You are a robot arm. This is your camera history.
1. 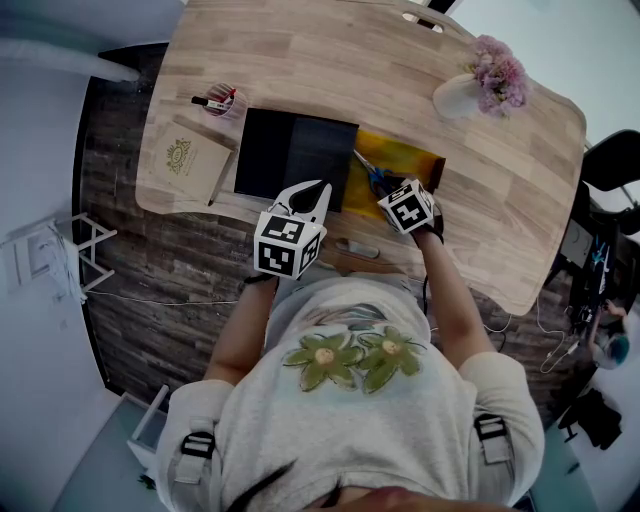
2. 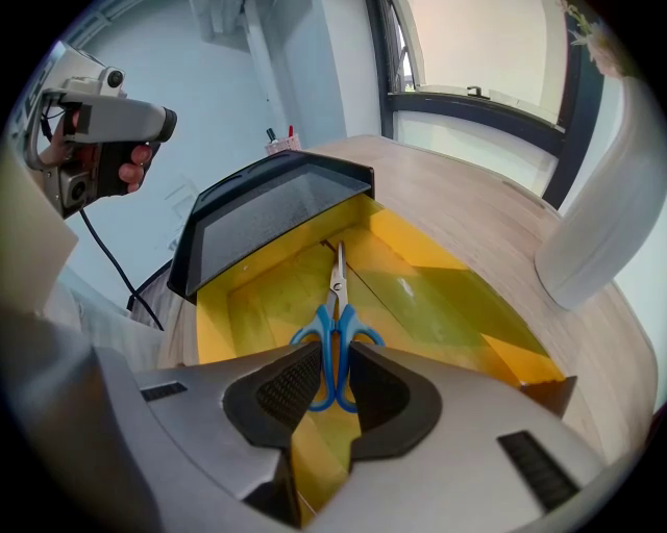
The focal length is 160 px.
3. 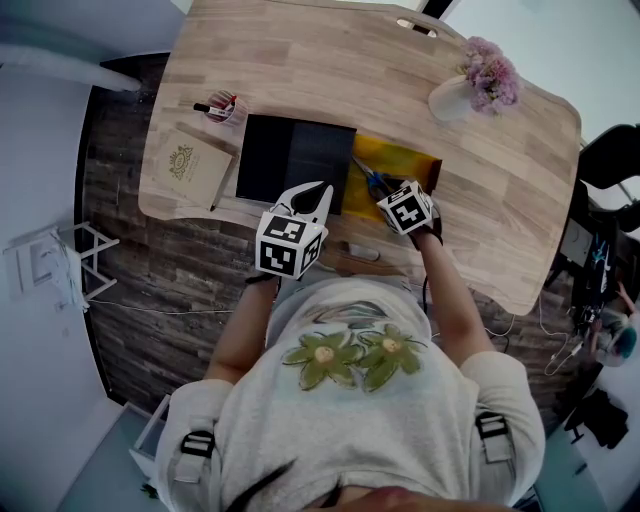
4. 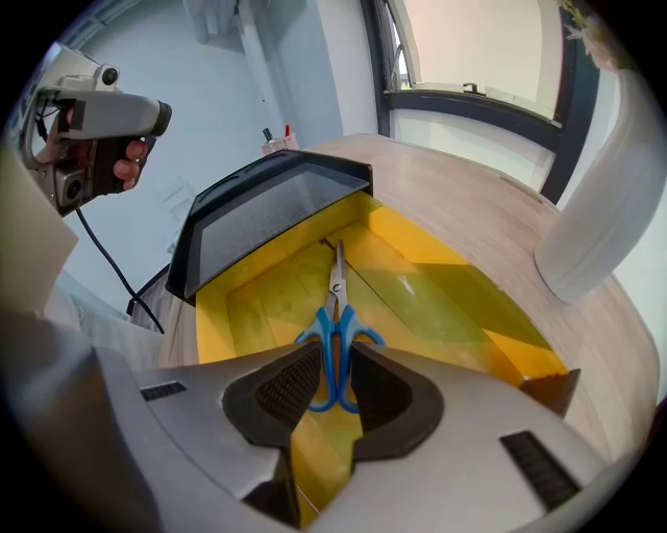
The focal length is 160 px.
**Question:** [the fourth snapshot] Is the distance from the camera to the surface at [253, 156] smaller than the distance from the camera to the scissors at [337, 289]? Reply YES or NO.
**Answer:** NO

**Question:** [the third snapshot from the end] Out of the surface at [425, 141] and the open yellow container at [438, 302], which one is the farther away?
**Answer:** The surface at [425, 141] is deeper.

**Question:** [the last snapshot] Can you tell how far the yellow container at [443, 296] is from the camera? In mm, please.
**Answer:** Close to 123 mm.

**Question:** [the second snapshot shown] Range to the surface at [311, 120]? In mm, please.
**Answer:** Close to 911 mm.

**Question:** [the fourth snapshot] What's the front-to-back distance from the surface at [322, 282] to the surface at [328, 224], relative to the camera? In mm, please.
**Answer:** Close to 23 mm.

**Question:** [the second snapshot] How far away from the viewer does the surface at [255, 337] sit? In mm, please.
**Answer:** It's roughly 129 mm from the lens.

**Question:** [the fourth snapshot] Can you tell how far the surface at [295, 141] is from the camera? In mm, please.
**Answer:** About 308 mm from the camera.

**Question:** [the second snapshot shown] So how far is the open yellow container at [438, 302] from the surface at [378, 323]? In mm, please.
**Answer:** I get 57 mm.

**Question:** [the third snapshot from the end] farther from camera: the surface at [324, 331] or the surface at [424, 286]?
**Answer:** The surface at [424, 286] is further away.

